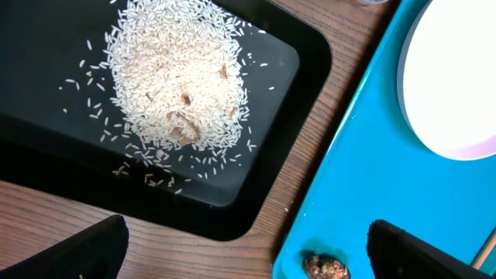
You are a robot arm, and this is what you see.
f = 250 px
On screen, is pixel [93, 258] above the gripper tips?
no

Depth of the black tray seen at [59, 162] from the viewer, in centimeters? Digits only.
20.7

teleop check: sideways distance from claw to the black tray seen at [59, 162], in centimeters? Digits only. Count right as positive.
-15.7

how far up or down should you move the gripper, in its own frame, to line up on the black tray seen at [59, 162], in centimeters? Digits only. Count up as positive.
-3.5

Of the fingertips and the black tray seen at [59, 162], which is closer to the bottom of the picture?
the fingertips

